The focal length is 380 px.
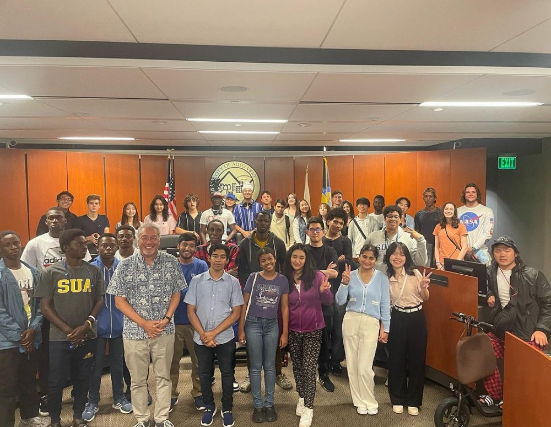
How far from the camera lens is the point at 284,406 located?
362cm

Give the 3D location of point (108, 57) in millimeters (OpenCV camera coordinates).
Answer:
(-1301, -1219, 2957)

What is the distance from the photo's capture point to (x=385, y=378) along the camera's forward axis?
13.8 ft

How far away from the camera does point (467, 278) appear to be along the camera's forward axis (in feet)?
11.6

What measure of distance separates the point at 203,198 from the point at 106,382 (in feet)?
17.6

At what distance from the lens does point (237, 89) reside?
3.73 meters

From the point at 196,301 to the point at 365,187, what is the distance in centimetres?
664

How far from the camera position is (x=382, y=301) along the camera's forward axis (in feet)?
11.4

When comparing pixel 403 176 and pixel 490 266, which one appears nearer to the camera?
pixel 490 266

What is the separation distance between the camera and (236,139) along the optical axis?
7832 mm

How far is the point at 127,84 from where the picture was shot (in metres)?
3.53

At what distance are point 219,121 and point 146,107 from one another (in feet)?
4.22

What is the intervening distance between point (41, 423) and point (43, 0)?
3.27 metres

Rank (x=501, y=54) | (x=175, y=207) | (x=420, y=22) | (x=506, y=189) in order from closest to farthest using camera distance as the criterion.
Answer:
(x=420, y=22) < (x=501, y=54) < (x=175, y=207) < (x=506, y=189)

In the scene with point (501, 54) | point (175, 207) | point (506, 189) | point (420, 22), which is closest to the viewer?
point (420, 22)

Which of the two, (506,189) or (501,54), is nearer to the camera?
(501,54)

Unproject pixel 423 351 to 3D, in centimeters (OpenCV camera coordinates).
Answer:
(135, 125, 345)

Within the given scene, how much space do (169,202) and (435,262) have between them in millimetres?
5180

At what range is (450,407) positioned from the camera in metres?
3.12

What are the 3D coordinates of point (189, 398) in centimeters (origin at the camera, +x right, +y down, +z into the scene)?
(-86, 184, 379)

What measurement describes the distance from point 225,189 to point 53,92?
537 centimetres

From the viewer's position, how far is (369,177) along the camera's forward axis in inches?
358

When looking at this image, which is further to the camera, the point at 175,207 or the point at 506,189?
the point at 506,189
